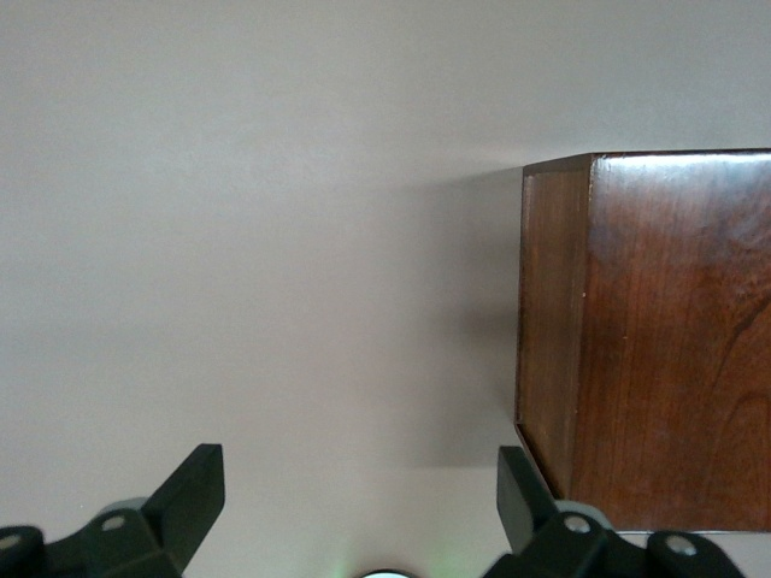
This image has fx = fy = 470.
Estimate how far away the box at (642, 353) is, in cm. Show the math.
True size ≈ 33.6 cm
Edge pixels: (642, 152), (642, 528)
Size in pixels = 528 - 152 = 376 px
Distance from the camera = focal length * true size / size in pixels = 470 * 33.6 / 376 = 42.0 cm
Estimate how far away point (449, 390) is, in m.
0.632
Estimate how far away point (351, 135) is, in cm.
56.6
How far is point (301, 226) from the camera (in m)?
0.591
